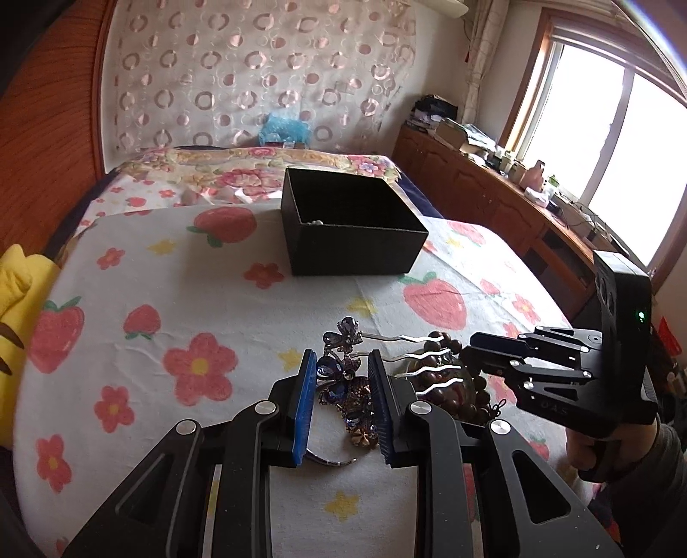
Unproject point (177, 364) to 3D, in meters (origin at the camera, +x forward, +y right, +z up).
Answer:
(0.152, -0.115, -0.050)

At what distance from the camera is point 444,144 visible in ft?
5.16

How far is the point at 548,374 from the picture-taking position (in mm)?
134

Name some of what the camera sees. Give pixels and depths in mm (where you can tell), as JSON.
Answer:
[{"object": "cluttered wooden cabinet", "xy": [494, 185], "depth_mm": 1265}, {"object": "yellow plush", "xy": [17, 279]}, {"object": "purple jewelled flower hairpin", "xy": [344, 369], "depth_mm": 123}, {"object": "black open box", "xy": [348, 223]}]

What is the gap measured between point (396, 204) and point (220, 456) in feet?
0.96

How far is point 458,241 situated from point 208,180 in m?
0.96

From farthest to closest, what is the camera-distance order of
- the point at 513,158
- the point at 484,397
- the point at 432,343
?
the point at 513,158, the point at 432,343, the point at 484,397

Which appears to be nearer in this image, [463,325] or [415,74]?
[463,325]

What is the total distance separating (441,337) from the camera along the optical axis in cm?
19.9

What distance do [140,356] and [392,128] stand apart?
7.776 feet

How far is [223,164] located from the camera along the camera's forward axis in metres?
1.02

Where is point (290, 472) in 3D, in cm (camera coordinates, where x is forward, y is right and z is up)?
(12.5, -3.1, -10.5)

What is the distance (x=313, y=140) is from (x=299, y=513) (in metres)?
2.19

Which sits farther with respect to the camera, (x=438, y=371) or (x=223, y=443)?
(x=438, y=371)

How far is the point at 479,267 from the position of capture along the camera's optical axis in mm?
342

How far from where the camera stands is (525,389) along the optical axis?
0.434 feet

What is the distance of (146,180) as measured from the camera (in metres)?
0.74

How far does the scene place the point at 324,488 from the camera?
4.84 inches
